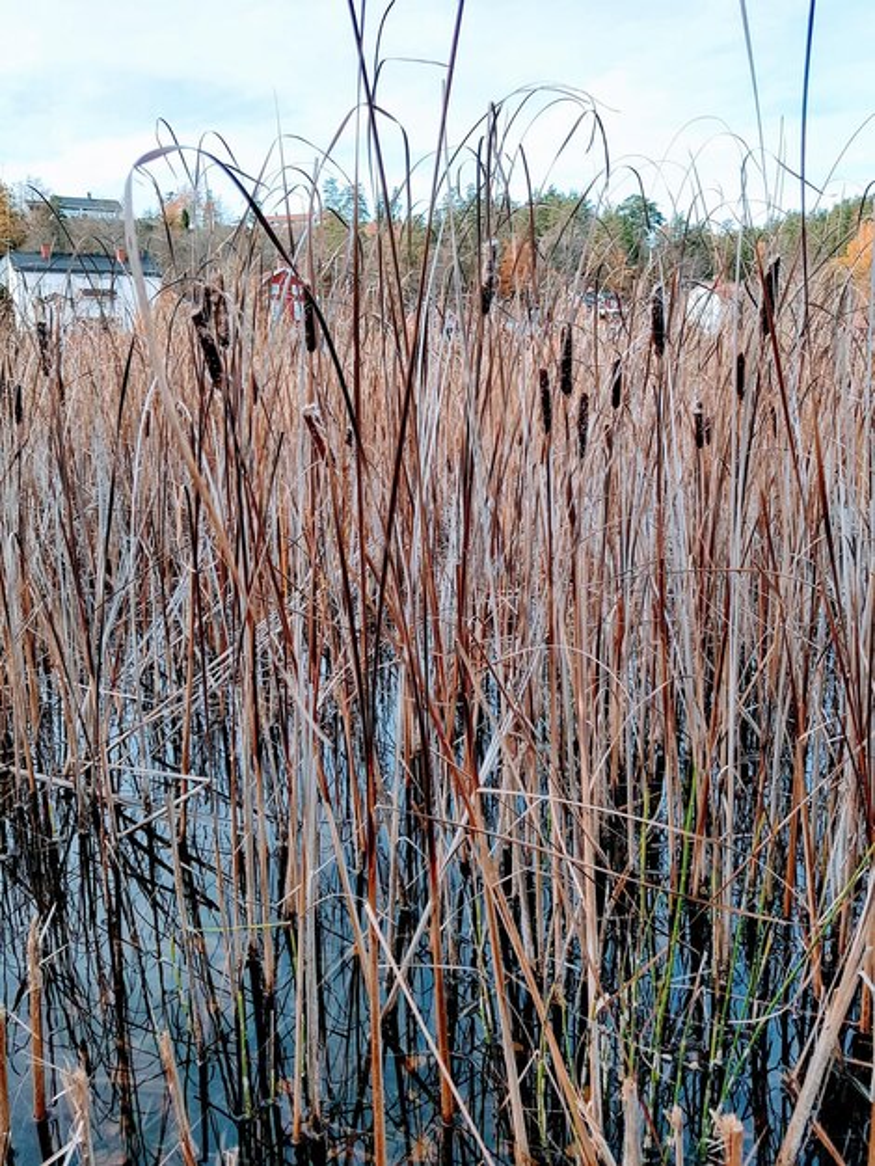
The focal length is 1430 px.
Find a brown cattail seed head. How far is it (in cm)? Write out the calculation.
Location: (769, 297)
Opposite edges: (764, 334), (779, 256)
Size in pixels = √((779 - 764)² + (334 - 256)²) = 79 px
Real size ≈ 13.8 cm
Depth = focal length × real size / size in pixels = 1430 × 13.8 / 79 = 249.8 cm
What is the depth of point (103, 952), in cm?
321.1
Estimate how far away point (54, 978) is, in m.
3.129
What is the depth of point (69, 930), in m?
3.277
